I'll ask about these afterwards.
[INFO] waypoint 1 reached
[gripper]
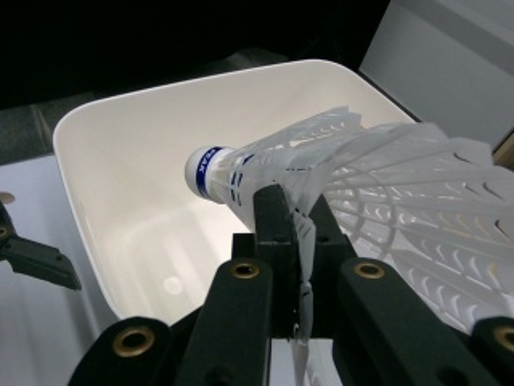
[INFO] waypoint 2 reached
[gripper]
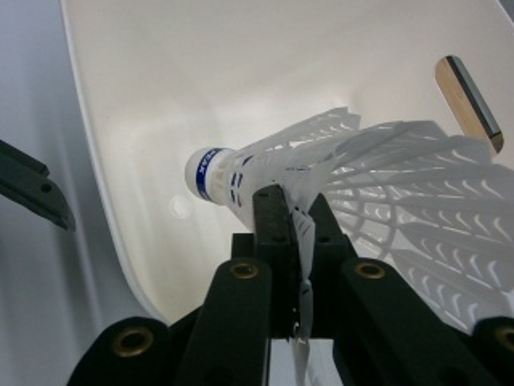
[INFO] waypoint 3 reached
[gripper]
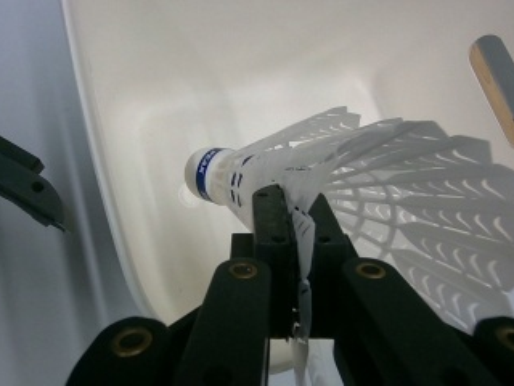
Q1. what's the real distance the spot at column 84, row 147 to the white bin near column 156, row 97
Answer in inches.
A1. 2.4

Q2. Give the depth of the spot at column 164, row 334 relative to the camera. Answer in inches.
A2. 2.2

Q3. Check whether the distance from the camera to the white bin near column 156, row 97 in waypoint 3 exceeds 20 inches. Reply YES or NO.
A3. NO

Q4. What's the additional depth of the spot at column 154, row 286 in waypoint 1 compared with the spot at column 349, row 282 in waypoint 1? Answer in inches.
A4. 9.7

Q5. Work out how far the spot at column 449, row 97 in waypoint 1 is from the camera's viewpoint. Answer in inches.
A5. 53.3

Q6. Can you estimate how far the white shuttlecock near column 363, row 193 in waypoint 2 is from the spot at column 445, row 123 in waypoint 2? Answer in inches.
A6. 6.2

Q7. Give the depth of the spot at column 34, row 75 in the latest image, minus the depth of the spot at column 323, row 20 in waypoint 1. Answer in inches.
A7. -41.4

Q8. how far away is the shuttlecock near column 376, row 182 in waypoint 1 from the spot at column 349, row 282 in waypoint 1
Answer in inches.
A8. 3.5

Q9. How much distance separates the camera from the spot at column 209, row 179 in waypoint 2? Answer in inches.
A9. 6.7

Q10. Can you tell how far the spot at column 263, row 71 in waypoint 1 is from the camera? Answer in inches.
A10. 12.1

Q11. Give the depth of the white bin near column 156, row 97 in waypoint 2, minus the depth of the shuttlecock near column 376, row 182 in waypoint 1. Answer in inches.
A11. 4.5

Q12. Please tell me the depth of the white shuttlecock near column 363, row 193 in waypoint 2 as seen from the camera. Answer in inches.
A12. 6.4

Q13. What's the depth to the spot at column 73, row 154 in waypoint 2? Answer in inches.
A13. 9.9

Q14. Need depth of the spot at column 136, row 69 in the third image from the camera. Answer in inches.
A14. 8.8

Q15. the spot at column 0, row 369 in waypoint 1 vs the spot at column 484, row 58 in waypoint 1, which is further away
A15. spot at column 484, row 58 in waypoint 1

